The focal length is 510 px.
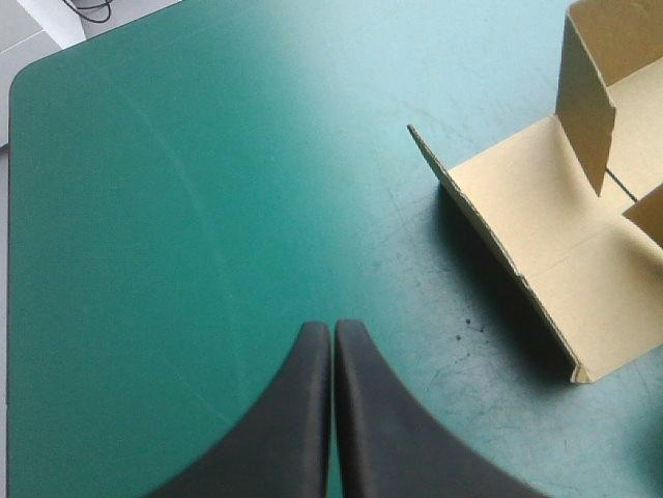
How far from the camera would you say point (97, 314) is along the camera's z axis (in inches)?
16.39

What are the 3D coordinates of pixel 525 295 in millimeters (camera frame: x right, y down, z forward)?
(134, 49, 349)

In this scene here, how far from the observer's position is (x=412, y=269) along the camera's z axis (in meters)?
0.376

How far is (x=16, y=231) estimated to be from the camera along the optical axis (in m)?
0.471

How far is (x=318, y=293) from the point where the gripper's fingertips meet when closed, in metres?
0.264

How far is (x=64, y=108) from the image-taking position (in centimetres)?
52.3

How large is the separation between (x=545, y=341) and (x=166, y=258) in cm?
29.3

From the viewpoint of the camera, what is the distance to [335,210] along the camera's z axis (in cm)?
40.9

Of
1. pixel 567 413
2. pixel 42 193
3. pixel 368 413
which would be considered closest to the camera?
pixel 368 413

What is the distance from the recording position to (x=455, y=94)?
0.428 meters

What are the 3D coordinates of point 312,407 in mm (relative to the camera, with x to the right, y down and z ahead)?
(-2, 29, 80)

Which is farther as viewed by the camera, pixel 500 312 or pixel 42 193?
pixel 42 193

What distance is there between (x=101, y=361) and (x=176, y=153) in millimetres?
188

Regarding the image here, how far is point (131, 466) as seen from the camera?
1.186 ft

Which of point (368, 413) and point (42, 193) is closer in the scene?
point (368, 413)

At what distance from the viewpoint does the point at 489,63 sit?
0.434 meters

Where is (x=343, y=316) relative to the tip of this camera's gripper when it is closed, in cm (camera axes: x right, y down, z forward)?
(1.0, 3.7, 25.2)

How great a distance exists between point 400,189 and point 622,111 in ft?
0.564

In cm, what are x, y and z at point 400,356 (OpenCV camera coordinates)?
(5.0, 9.2, 35.2)

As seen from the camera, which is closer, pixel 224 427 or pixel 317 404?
pixel 317 404

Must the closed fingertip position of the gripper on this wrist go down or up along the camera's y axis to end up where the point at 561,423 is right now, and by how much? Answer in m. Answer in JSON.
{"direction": "down", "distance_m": 0.092}

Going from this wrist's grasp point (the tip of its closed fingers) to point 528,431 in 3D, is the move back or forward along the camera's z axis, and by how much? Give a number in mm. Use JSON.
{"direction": "forward", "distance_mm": 198}

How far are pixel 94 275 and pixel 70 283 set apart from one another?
2.2 centimetres

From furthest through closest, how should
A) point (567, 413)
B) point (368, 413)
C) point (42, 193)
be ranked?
1. point (42, 193)
2. point (567, 413)
3. point (368, 413)

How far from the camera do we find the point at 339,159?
428mm

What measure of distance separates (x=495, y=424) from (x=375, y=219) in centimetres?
16.4

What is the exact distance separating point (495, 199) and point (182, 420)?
0.277m
